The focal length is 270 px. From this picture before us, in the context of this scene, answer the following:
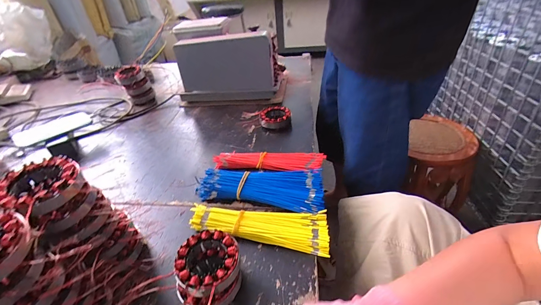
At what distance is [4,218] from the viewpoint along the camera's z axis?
0.287m

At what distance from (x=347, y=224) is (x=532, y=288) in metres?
0.316

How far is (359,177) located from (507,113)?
1.793ft

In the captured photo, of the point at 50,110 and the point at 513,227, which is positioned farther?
the point at 50,110

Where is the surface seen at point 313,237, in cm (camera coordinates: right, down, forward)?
(6.9, 13.6, 43.4)

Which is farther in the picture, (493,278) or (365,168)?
(365,168)

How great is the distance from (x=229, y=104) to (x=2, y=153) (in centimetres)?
63.0

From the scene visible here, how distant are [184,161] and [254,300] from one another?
392 millimetres

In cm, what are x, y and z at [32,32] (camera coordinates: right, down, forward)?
(-117.6, -59.1, 134.6)

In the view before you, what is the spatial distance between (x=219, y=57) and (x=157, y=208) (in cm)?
56.1

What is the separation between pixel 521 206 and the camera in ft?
2.654

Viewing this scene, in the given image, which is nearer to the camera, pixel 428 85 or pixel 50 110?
pixel 428 85

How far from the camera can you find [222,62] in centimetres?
92.3

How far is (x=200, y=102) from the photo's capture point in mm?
909

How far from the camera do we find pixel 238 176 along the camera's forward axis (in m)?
0.544

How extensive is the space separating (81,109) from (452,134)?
132.8 cm

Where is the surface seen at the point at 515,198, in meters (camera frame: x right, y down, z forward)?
(0.705, 0.133, 0.785)

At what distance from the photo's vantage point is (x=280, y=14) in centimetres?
267.0

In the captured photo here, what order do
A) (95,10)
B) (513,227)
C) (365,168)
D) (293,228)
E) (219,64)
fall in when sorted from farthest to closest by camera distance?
(95,10) → (219,64) → (365,168) → (293,228) → (513,227)

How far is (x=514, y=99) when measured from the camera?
769 millimetres

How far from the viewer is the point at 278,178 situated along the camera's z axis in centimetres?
52.9

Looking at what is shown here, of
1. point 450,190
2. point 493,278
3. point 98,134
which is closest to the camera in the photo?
point 493,278

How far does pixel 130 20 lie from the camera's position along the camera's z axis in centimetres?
217.3
